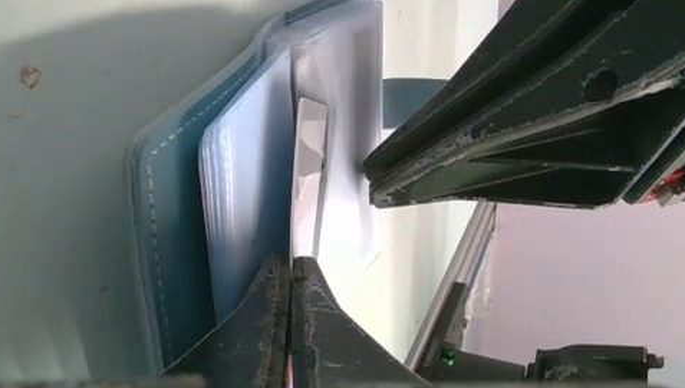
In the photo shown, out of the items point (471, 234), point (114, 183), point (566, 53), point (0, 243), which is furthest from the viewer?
point (471, 234)

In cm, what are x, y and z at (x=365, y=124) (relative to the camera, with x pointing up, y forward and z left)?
(2.4, 21.3, -0.7)

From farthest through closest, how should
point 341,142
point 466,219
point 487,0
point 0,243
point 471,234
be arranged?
point 471,234 > point 466,219 > point 487,0 > point 341,142 > point 0,243

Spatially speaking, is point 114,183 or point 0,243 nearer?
point 0,243

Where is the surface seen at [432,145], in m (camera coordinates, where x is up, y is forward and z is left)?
(0.015, 0.192, -0.027)

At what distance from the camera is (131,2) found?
0.121 m

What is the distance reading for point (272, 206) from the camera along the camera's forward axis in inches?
6.01

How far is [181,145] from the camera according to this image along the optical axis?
120 mm

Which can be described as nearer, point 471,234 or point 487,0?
point 487,0

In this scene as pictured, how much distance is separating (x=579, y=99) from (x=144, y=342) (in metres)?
0.124

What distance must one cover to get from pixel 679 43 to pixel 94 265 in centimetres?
13.6

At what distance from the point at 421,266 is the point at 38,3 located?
34.1 cm

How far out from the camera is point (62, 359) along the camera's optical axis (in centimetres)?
11.6

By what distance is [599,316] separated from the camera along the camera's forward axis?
0.747 m

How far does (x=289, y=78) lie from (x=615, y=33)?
0.266 ft

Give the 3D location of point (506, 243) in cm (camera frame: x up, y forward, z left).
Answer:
(-5.9, 75.1, -19.3)

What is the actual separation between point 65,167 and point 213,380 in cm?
5.6

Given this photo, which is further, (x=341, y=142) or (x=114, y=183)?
(x=341, y=142)

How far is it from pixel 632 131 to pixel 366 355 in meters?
0.134

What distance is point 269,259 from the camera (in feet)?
0.462

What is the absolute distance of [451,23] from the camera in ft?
1.315

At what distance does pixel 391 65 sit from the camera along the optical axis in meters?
0.290

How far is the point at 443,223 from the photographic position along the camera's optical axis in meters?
0.465
